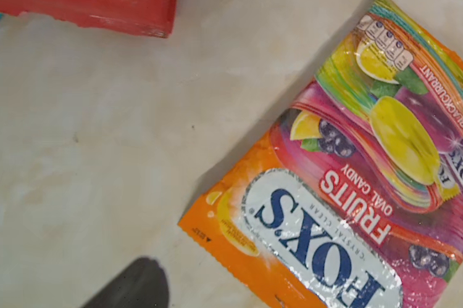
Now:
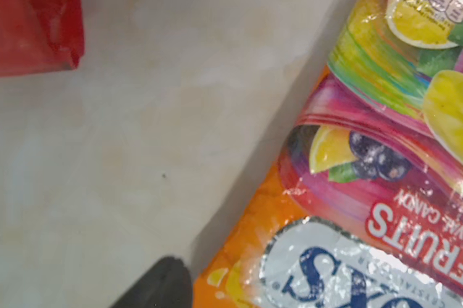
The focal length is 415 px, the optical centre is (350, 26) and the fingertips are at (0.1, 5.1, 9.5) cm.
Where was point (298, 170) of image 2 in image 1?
[283, 136]
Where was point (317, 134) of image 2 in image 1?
[299, 115]
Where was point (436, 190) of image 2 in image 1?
[370, 171]
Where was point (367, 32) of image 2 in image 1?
[342, 61]
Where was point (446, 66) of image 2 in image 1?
[389, 94]
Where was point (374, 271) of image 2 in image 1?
[319, 217]
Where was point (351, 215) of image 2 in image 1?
[311, 174]
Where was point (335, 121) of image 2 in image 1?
[312, 110]
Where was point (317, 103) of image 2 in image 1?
[303, 96]
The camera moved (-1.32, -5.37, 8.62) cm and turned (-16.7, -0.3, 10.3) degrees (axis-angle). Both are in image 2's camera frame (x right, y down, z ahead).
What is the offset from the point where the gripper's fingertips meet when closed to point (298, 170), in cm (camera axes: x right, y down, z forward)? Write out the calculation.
In image 1: (283, 136)
Lens distortion: small
Corrected for the turn = (283, 136) rotated by (16.7, 0.3, -10.3) degrees = (297, 23)
Parallax in y = 23 - 170 = -147 px
Pixels from centre = 23 - 26 = -3 px
Depth = (focal length · move down - pixels from centre · move ahead) / parallax = (415 · (-5.37) - (-3) · 8.62) / (-147) = (-2228.55 - (-25.86)) / (-147) = -2202.69 / (-147) = 15.0 cm
Right of the camera ≈ -1.9 cm
Down from the camera ≈ 4.8 cm
From the fingertips = (right, down, depth) - fingertips = (-1.9, 4.8, 15.0) - (0.1, 5.1, 9.5) = (-2.0, -0.3, 5.5) cm
Would the fingertips close on that exact spot? no
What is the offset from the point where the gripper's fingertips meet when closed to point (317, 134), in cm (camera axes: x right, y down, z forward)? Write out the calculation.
In image 1: (299, 115)
Lens distortion: small
Corrected for the turn = (299, 115) rotated by (16.7, 0.3, -10.3) degrees = (308, 1)
Parallax in y = 1 - 134 = -133 px
Pixels from centre = 1 - 26 = -25 px
Depth = (focal length · move down - pixels from centre · move ahead) / parallax = (415 · (-5.37) - (-25) · 8.62) / (-133) = (-2228.55 - (-215.5)) / (-133) = -2013.05 / (-133) = 15.1 cm
Right of the camera ≈ -1.2 cm
Down from the camera ≈ 3.7 cm
From the fingertips = (right, down, depth) - fingertips = (-1.2, 3.7, 15.1) - (0.1, 5.1, 9.5) = (-1.3, -1.4, 5.6) cm
Would the fingertips close on that exact spot? no
